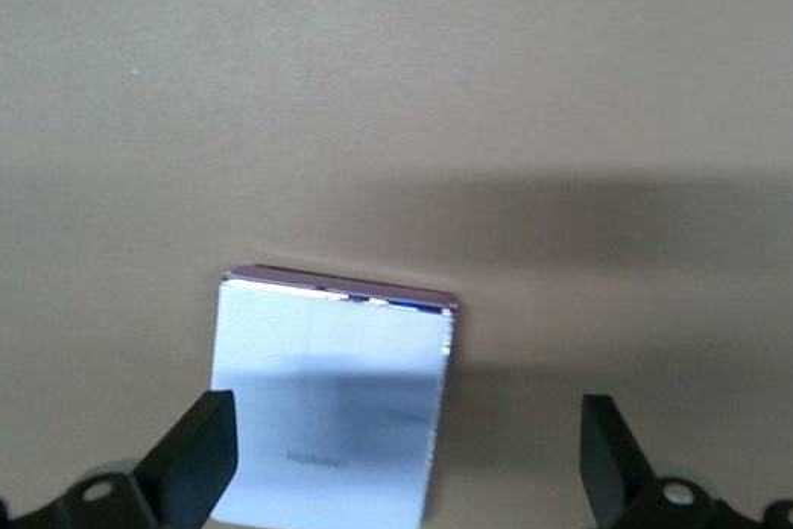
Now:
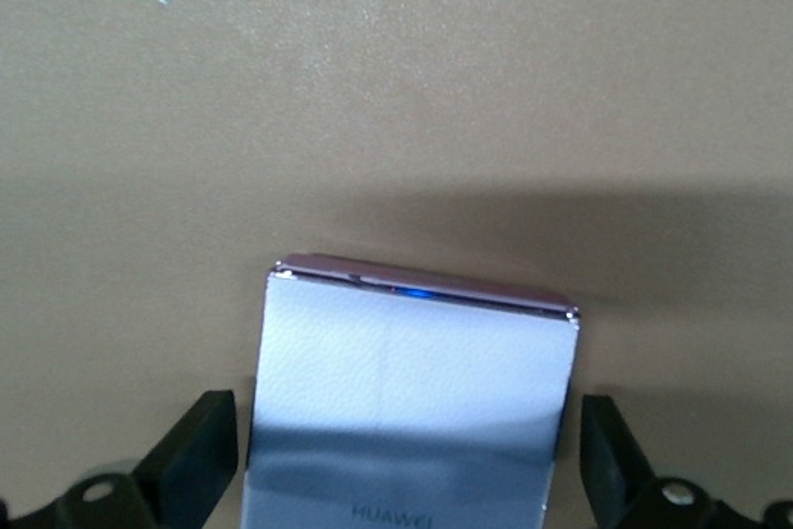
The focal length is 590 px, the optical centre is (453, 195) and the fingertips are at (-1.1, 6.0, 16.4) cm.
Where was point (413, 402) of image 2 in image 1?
[330, 376]
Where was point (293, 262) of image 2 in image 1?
[241, 272]
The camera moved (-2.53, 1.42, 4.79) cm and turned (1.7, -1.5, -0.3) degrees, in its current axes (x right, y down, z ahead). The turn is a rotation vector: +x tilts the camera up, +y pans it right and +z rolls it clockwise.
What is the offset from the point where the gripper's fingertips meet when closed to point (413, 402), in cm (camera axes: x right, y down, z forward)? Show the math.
Same point in image 1: (330, 376)
Lens distortion: small
With the camera's turn undone = (330, 376) rotated by (-1.7, 1.5, 0.3) degrees = (344, 394)
Disparity in x = 344 - 413 = -69 px
Pixels from centre = 344 - 453 = -109 px
Depth = (focal length · move right - pixels from centre · move ahead) / disparity = (590 · (-2.53) - (-109) · 4.79) / (-69) = (-1492.7 - (-522.11)) / (-69) = -970.59 / (-69) = 14.1 cm
Right of the camera = (x - centre x) · depth / focal length = (413 - 453) · 14.1 / 590 = -1.0 cm
Down from the camera = (y - centre y) · depth / focal length = (402 - 195) · 14.1 / 590 = 4.9 cm
From the fingertips = (right, down, depth) - fingertips = (-1.0, 4.9, 14.1) - (-1.1, 6.0, 16.4) = (0.1, -1.1, -2.3) cm
Between the fingers? maybe
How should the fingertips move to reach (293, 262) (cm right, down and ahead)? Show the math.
Same point in image 1: (241, 272)
Lens distortion: small
With the camera's turn undone = (241, 272) rotated by (-1.7, 1.5, 0.3) degrees = (257, 288)
Disparity in x = 257 - 293 = -36 px
Pixels from centre = 257 - 453 = -196 px
Depth = (focal length · move right - pixels from centre · move ahead) / disparity = (590 · (-2.53) - (-196) · 4.79) / (-36) = (-1492.7 - (-938.84)) / (-36) = -553.86 / (-36) = 15.4 cm
Right of the camera = (x - centre x) · depth / focal length = (293 - 453) · 15.4 / 590 = -4.2 cm
Down from the camera = (y - centre y) · depth / focal length = (262 - 195) · 15.4 / 590 = 1.7 cm
From the fingertips = (right, down, depth) - fingertips = (-4.2, 1.7, 15.4) - (-1.1, 6.0, 16.4) = (-3.1, -4.3, -1.0) cm
Between the fingers? no
